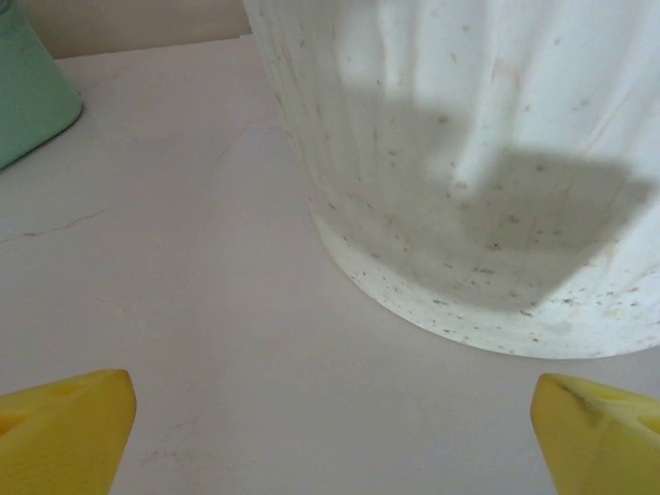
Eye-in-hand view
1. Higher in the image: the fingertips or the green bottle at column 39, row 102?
In the image, the green bottle at column 39, row 102 appears higher than the fingertips.
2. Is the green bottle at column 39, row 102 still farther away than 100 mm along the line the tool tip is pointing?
Yep.
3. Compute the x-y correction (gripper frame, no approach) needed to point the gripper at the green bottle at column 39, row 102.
To center the green bottle at column 39, row 102 on the tool axis, the gripper moves 20.6 cm to the left and 3.7 cm up.
